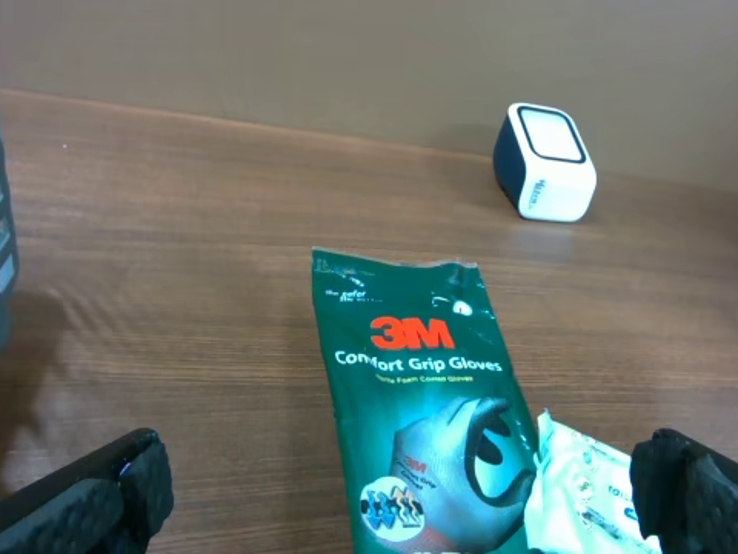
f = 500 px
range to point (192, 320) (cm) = 34.0
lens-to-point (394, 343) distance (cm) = 32.8
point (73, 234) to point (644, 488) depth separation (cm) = 29.1
